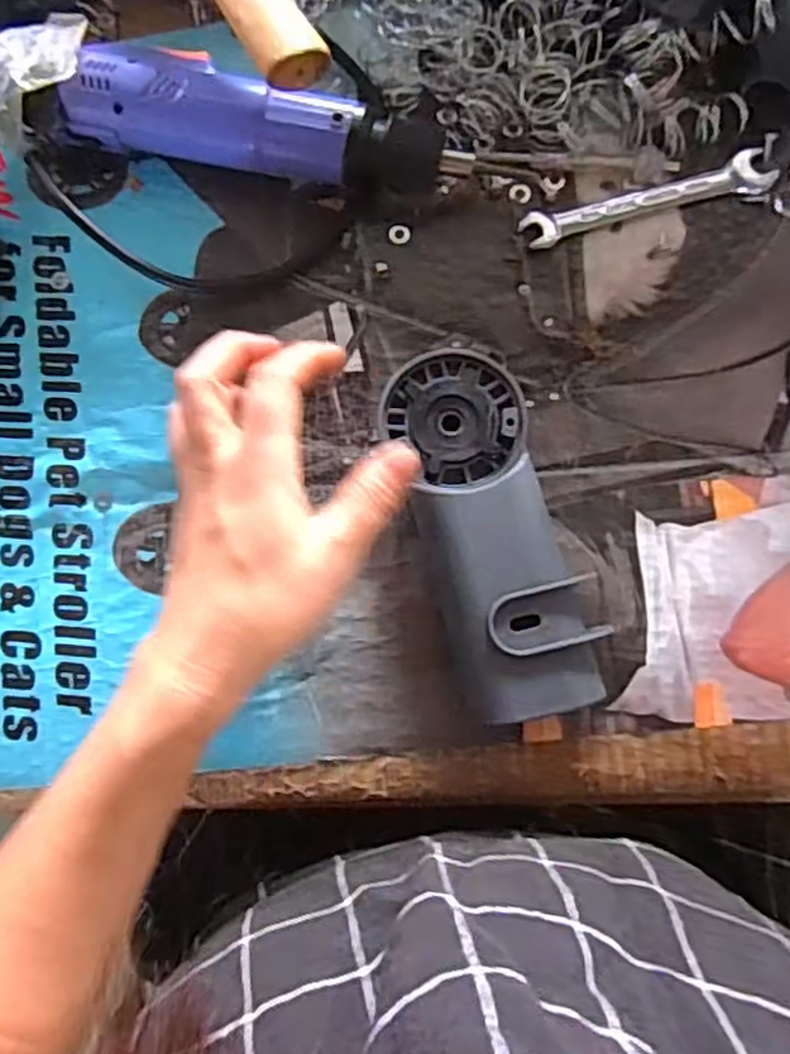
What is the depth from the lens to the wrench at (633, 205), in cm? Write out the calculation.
Edge pixels: (517, 230), (778, 168)
Physical size across the view ~ 12.8 cm
Apparent size = sqrt((778 - 517)**2 + (230 - 168)**2) = 268 px
Focal length ~ 780 px
Distance from the camera = focal length * physical size / apparent size = 780 * 12.8 / 268 = 37.3 cm
